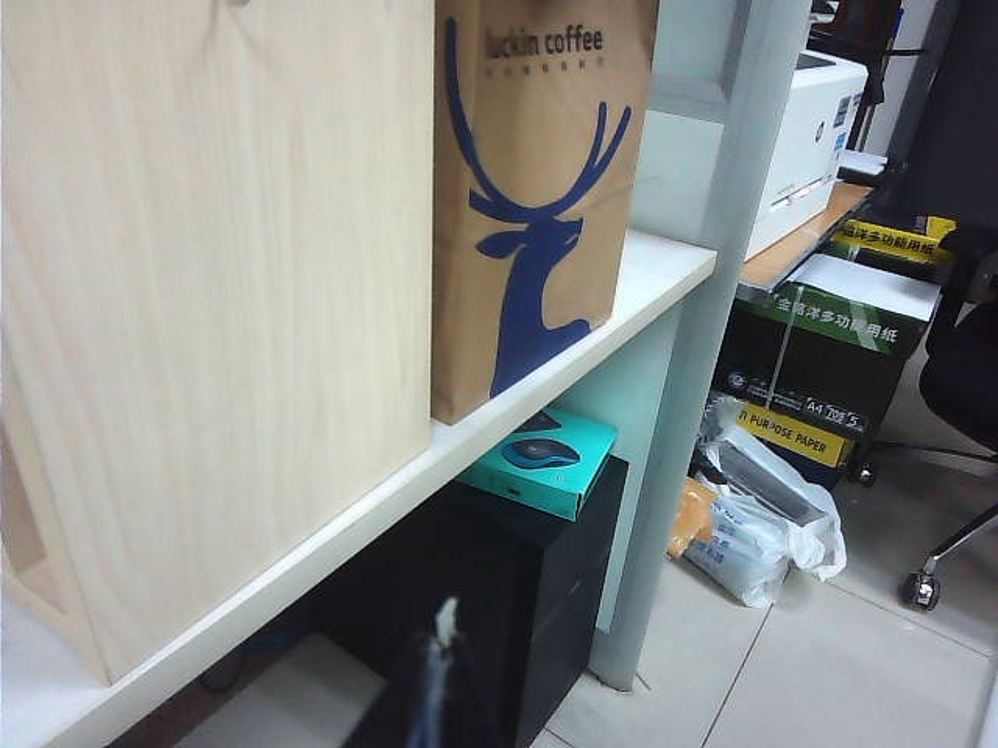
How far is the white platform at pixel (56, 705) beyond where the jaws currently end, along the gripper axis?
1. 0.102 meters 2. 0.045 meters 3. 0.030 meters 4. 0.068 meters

1.

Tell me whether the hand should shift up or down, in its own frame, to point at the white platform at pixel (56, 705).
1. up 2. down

2.

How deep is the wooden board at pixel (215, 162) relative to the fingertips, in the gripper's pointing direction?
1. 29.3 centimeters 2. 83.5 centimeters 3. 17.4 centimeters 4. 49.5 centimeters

3.

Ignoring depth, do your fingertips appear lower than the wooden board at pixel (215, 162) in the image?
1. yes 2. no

1.

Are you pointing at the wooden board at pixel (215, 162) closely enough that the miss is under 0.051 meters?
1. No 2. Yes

1.

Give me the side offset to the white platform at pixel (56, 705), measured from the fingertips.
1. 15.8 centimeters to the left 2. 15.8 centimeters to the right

1.

